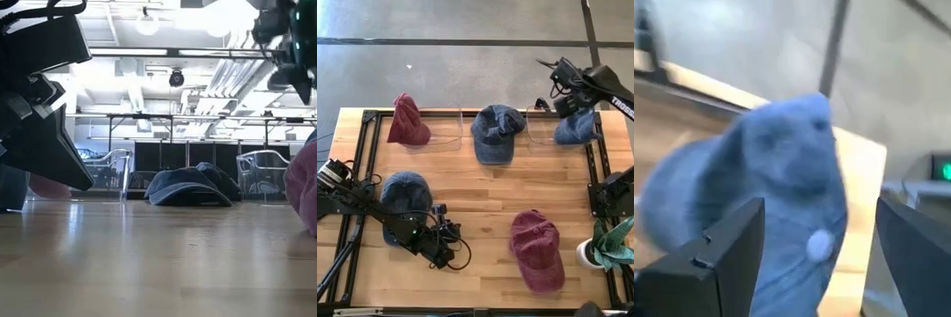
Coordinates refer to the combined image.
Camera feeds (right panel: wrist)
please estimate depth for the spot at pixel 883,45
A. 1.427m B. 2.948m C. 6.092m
A. 1.427m
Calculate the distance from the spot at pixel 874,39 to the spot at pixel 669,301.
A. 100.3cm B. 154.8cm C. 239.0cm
B. 154.8cm
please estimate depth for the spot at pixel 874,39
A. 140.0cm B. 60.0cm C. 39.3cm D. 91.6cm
A. 140.0cm
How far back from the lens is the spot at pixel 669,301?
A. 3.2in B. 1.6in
B. 1.6in
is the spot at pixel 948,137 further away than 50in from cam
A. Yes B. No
A. Yes
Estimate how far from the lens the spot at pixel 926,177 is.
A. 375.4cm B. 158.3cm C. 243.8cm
B. 158.3cm
